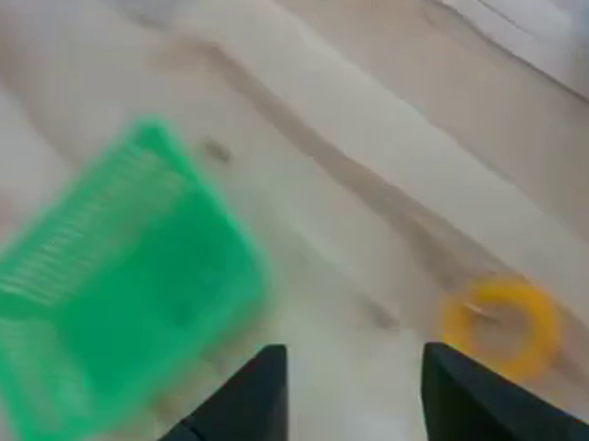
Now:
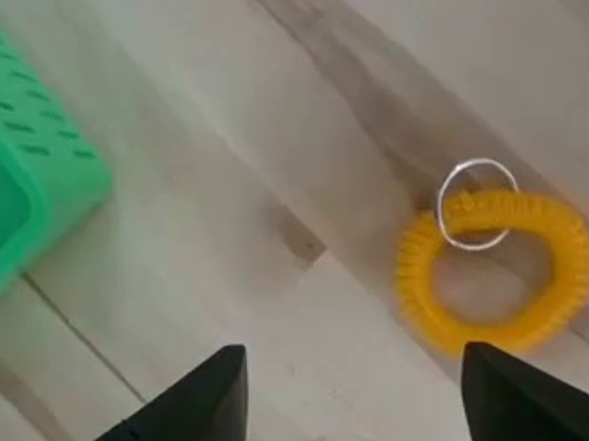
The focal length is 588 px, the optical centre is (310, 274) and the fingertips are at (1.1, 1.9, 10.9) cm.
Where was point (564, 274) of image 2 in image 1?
[542, 327]
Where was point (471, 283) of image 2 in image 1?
[489, 339]
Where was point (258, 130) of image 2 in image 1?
[360, 261]
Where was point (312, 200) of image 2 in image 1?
[391, 298]
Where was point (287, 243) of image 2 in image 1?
[375, 320]
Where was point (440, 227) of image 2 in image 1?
[468, 309]
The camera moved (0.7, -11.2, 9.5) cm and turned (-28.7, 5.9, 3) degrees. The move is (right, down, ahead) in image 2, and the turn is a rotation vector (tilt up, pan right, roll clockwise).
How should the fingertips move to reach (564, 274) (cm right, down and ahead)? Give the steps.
Same point in image 1: (542, 327)
Lens distortion: small
Without the rotation = (542, 327) rotated by (28.7, -5.9, -3) degrees = (485, 9)
Disparity in y = 9 - 274 = -265 px
Pixels from centre = 9 - 274 = -265 px
Depth = (focal length * move down - pixels from centre * move ahead) / disparity = (588 * (-11.2) - (-265) * 9.5) / (-265) = (-6585.6 - (-2517.5)) / (-265) = -4068.1 / (-265) = 15.4 cm
Right of the camera = (x - centre x) * depth / focal length = (564 - 310) * 15.4 / 588 = 6.7 cm
Down from the camera = (y - centre y) * depth / focal length = (274 - 274) * 15.4 / 588 = 0.0 cm
Offset = (right, down, depth) - fingertips = (6.7, 0.0, 15.4) - (1.1, 1.9, 10.9) = (5.6, -1.9, 4.5) cm
Between the fingers? no
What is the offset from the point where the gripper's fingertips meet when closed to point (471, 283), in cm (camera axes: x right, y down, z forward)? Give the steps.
Same point in image 1: (489, 339)
Lens distortion: small
Without the rotation = (489, 339) rotated by (28.7, -5.9, -3) degrees = (430, 25)
Disparity in y = 25 - 283 = -258 px
Pixels from centre = 25 - 274 = -249 px
Depth = (focal length * move down - pixels from centre * move ahead) / disparity = (588 * (-11.2) - (-249) * 9.5) / (-258) = (-6585.6 - (-2365.5)) / (-258) = -4220.1 / (-258) = 16.4 cm
Right of the camera = (x - centre x) * depth / focal length = (471 - 310) * 16.4 / 588 = 4.5 cm
Down from the camera = (y - centre y) * depth / focal length = (283 - 274) * 16.4 / 588 = 0.3 cm
Offset = (right, down, depth) - fingertips = (4.5, 0.3, 16.4) - (1.1, 1.9, 10.9) = (3.4, -1.6, 5.5) cm
Between the fingers? no
